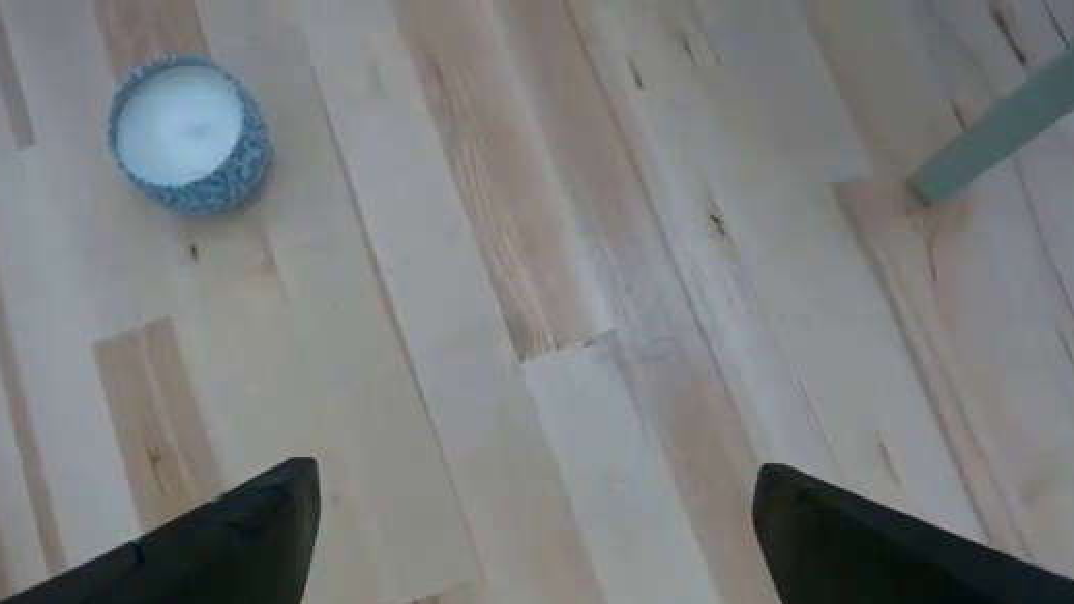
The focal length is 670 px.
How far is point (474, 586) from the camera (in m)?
0.280
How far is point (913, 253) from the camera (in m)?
0.288
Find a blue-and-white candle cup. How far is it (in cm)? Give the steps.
Position in the image: (189, 133)
Opposite edges: (120, 86), (258, 184)
Size in pixels = √((258 − 120)² + (184 − 86)²) = 169 px
Actual size ≈ 6.7 cm
Distance from the camera = focal length × actual size ÷ size in pixels = 670 × 6.7 ÷ 169 = 26.6 cm
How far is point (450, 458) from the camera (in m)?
0.287
